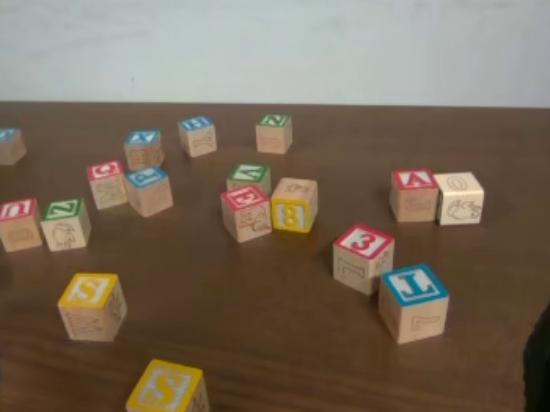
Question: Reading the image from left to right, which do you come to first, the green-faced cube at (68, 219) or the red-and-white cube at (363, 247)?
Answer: the green-faced cube

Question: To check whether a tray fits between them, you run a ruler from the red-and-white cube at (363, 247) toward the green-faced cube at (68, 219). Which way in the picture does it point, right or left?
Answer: left

